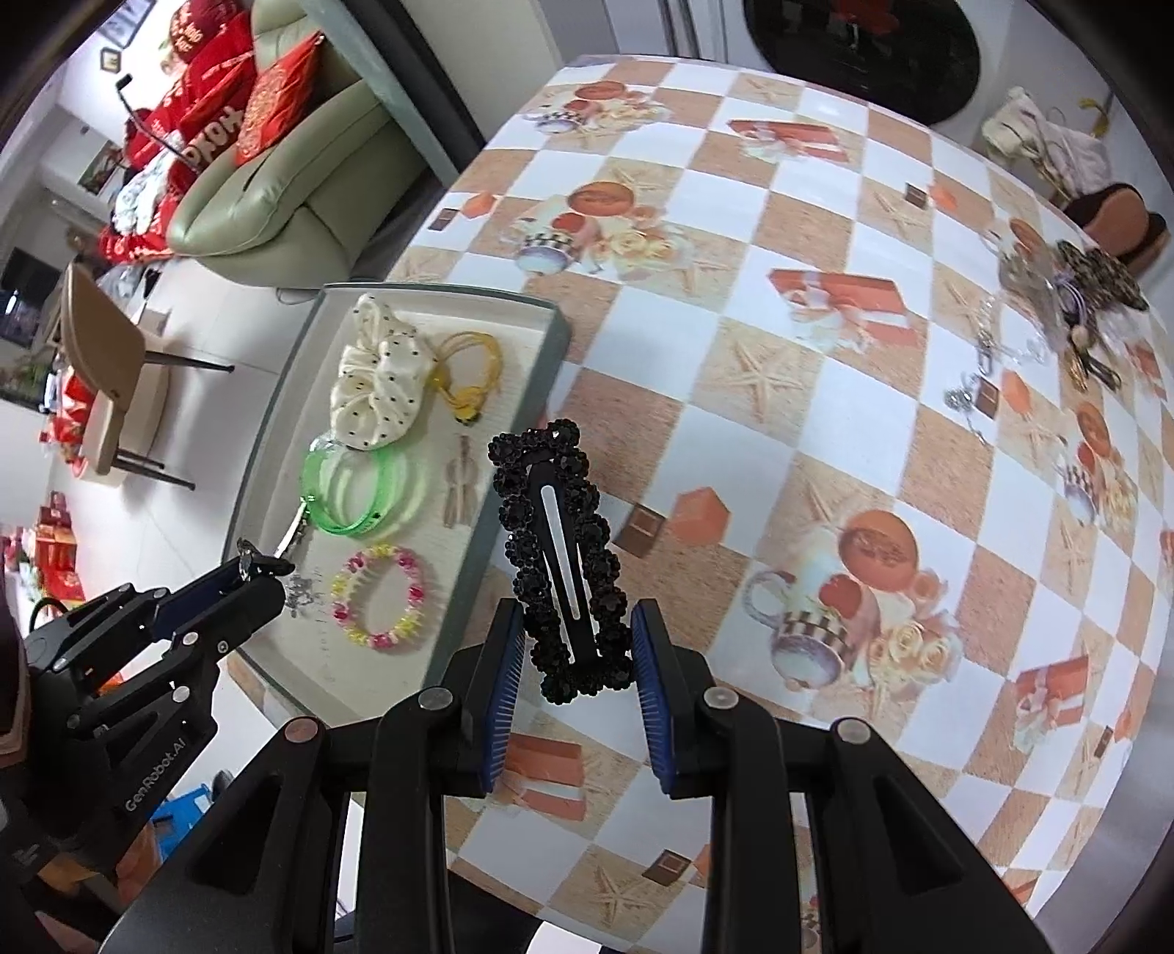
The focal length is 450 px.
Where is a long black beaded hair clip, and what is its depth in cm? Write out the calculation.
Pixel: (536, 459)
Opposite edges: (529, 429), (595, 693)
Size in pixels = sqrt((595 - 529)**2 + (693 - 429)**2) = 272 px
Actual size ~ 7.8 cm
Distance = focal length * actual size / size in pixels = 450 * 7.8 / 272 = 12.9 cm
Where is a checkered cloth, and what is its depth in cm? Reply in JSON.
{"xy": [690, 379], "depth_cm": 24.3}
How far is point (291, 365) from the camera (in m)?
0.29
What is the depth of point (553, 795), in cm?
22.3
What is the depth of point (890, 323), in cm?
21.6
